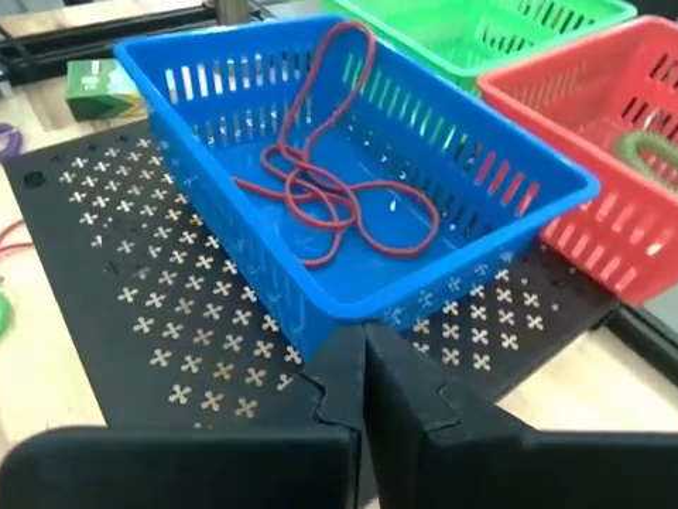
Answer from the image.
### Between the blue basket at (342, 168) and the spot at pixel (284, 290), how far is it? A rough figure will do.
Around 4 inches, point to point.

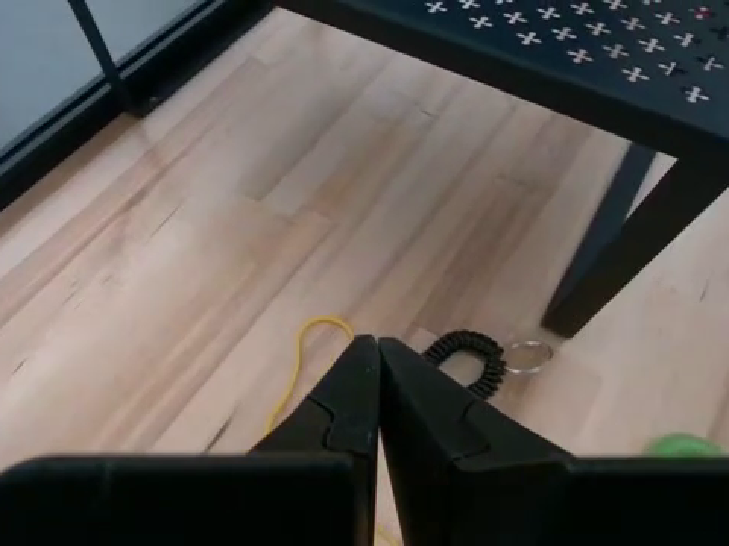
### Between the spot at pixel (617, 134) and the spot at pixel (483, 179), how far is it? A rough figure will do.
Around 6 inches, point to point.

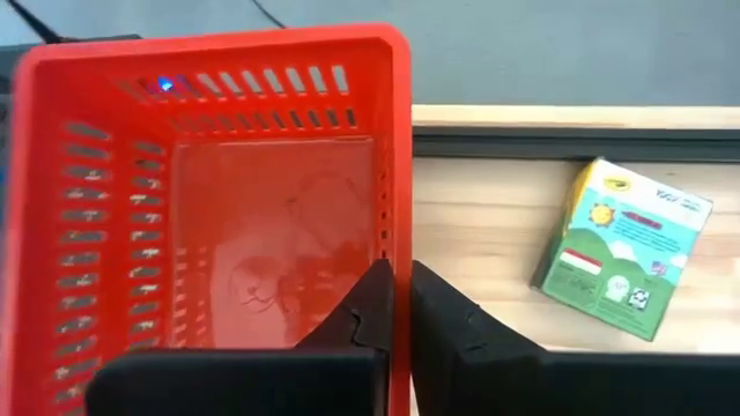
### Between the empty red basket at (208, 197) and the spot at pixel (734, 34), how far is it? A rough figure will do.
Around 30 inches, point to point.

